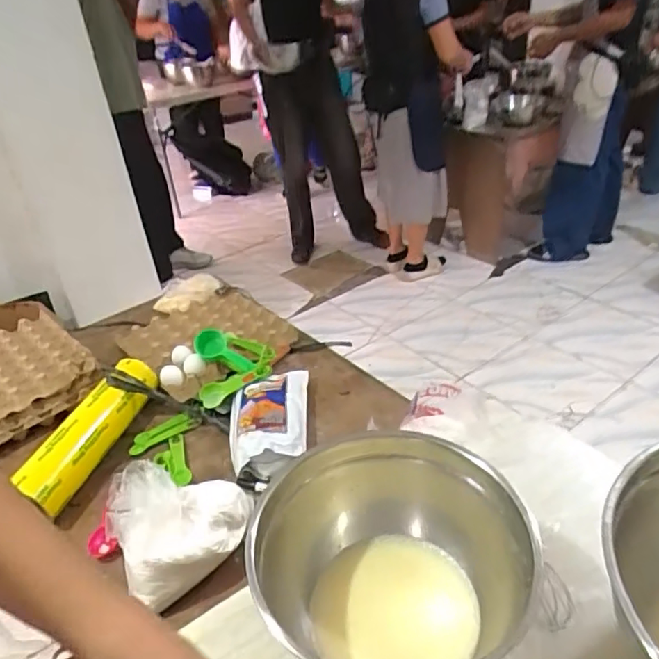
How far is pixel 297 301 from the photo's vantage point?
2.483 meters

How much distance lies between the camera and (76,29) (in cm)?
121.9

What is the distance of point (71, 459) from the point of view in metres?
0.844

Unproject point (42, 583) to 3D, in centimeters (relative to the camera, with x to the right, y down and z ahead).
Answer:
(-14.9, 13.2, 28.9)

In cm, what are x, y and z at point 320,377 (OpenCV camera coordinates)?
(-1.8, 9.0, 105.6)

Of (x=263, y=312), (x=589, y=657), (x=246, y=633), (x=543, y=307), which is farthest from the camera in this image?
(x=543, y=307)

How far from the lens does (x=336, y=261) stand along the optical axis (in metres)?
2.736

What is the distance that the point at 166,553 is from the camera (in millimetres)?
680

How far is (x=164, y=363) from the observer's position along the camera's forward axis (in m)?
1.046

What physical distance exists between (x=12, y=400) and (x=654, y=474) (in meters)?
0.961

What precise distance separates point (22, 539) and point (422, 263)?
242.6cm

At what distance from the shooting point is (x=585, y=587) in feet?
1.953

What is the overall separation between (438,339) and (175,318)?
1237 mm

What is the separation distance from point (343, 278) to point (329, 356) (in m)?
1.615

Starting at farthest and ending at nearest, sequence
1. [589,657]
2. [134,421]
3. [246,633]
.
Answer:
[134,421] > [246,633] > [589,657]

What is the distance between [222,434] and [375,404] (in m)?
0.277

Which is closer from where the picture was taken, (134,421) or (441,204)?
(134,421)

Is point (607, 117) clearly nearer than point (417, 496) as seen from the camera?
No

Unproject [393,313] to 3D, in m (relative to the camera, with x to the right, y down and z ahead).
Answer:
(0.278, -0.071, 2.399)

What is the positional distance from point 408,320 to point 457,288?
366 millimetres

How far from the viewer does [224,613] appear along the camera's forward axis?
585 millimetres

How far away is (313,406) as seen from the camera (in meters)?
1.028
